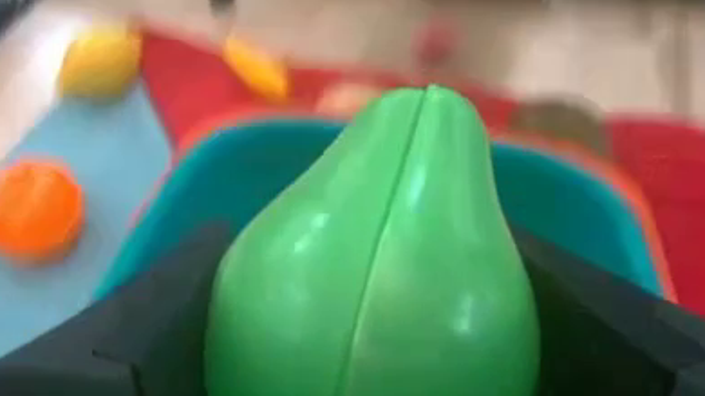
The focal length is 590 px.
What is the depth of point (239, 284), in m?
0.084
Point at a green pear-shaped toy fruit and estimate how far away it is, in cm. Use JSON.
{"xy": [373, 335], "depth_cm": 7.4}
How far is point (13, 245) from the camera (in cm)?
29.1
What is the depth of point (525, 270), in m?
0.086
